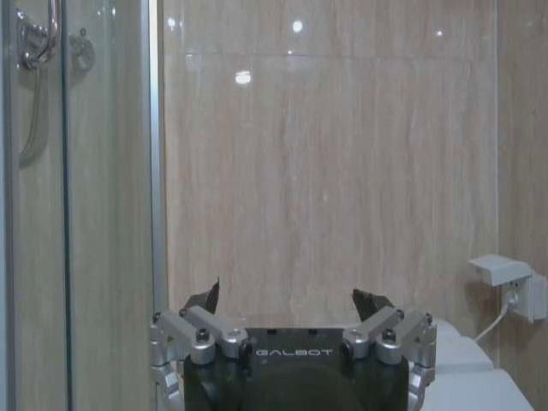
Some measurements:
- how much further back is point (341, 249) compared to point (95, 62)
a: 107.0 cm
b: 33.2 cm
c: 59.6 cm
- b
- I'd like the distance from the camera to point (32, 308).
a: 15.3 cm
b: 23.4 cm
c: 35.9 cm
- c
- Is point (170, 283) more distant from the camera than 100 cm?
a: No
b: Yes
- a
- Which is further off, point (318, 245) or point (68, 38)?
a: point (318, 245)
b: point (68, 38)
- a
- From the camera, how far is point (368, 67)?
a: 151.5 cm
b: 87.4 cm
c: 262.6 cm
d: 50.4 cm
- b
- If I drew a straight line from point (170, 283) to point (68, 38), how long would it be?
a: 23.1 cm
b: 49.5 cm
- b
